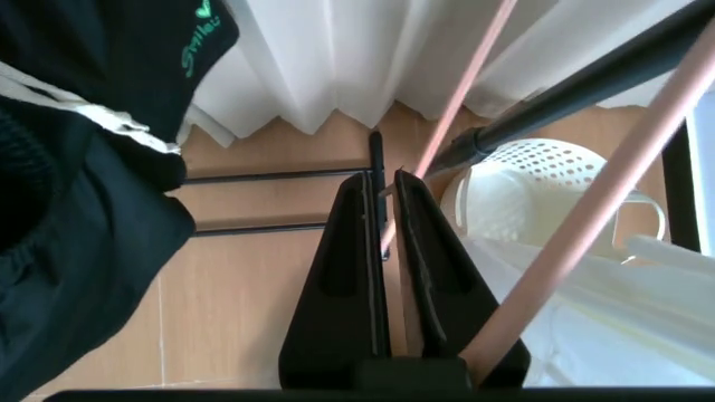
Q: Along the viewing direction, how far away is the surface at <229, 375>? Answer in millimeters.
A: Looks like 1132 mm.
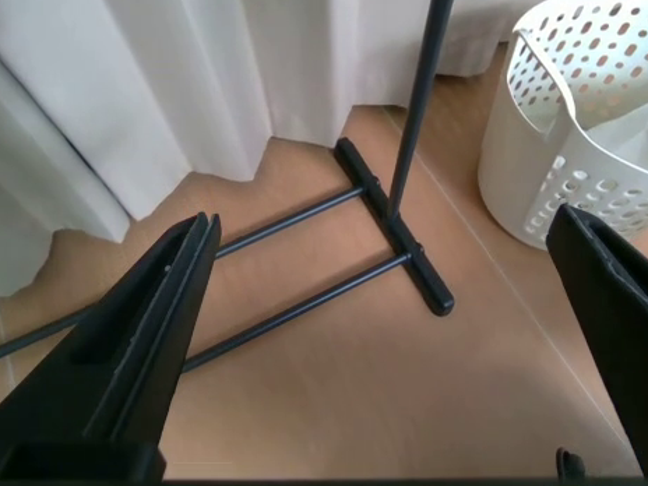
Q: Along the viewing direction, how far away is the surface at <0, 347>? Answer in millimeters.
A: Looks like 799 mm.
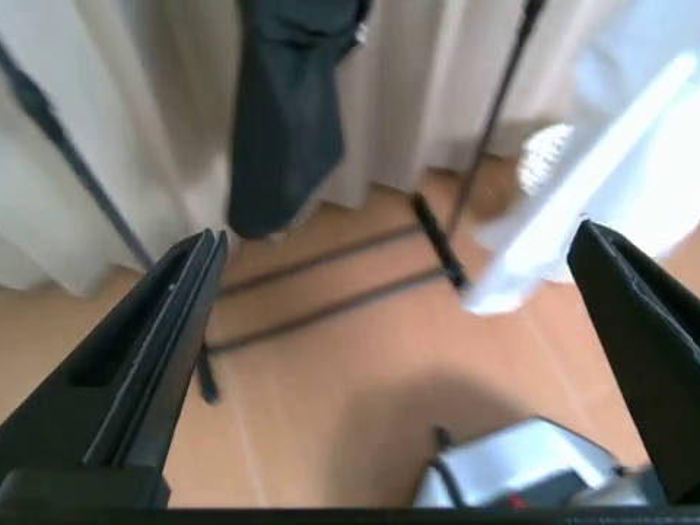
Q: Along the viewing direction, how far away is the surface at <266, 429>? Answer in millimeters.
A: Looks like 1218 mm.
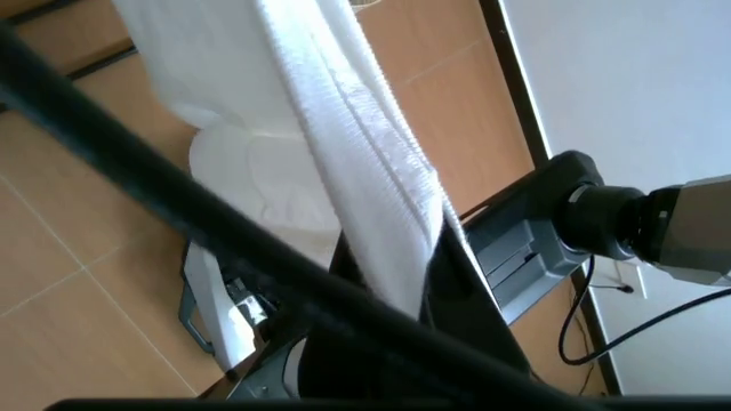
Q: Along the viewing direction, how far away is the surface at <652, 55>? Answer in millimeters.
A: Looks like 1157 mm.
